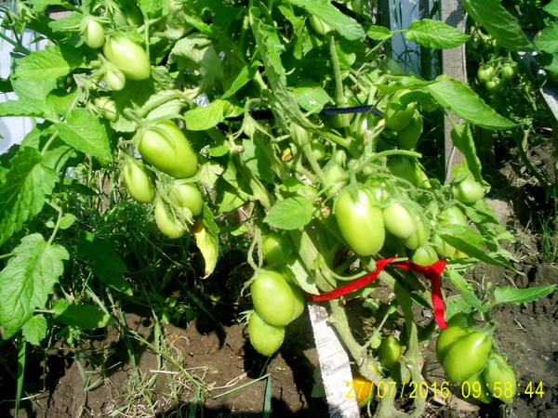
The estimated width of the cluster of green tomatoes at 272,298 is 59 millimetres.
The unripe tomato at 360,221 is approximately 44 millimetres in width.
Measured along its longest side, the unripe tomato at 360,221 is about 69 millimetres.
